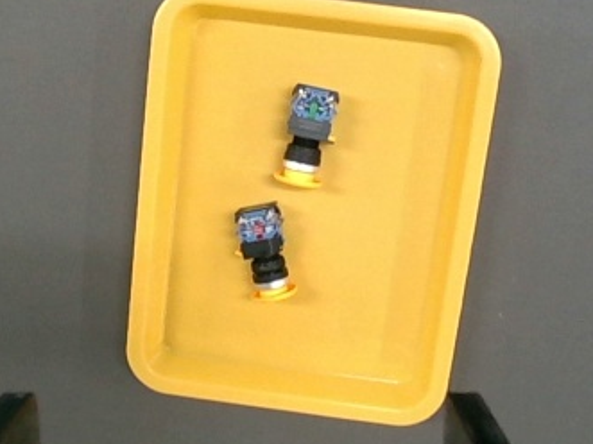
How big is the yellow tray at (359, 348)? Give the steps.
Physical size: about 33.3 cm
Edge pixels: (282, 408), (332, 0)
Size in the image = sqrt((332 - 282)^2 + (408 - 0)^2) = 411 px
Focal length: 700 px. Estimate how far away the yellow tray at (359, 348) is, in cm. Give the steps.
Distance = focal length * physical size / size in the image = 700 * 33.3 / 411 = 56.7 cm
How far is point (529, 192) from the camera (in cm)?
56.1
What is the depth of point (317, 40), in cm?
55.2
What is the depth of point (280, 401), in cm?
57.6
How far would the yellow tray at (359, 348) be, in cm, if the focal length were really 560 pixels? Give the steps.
Distance = focal length * physical size / size in the image = 560 * 33.3 / 411 = 45.4 cm
